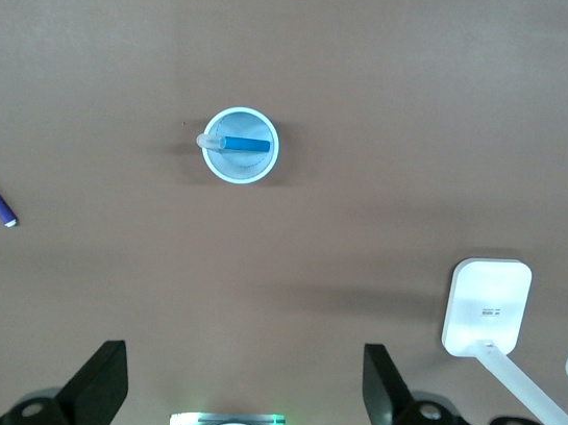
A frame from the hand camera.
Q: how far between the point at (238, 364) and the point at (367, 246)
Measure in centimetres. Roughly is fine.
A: 29 centimetres.
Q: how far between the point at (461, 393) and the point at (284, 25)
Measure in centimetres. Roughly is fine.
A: 66 centimetres.
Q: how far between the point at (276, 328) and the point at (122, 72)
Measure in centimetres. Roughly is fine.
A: 44 centimetres.
